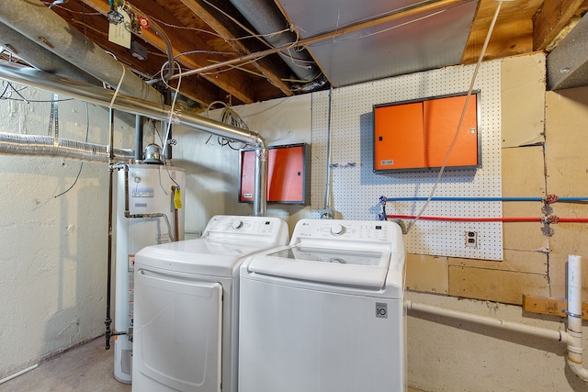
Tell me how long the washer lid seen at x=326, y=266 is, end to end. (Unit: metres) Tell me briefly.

Physically, the washer lid seen at x=326, y=266 is about 0.60 metres in length.

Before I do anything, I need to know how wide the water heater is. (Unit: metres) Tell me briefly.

In reality, the water heater is 0.43 metres wide.

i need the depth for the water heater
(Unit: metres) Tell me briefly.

The water heater appears at a camera distance of 2.01 metres.

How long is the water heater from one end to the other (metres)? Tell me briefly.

In real life, the water heater is about 1.44 metres long.

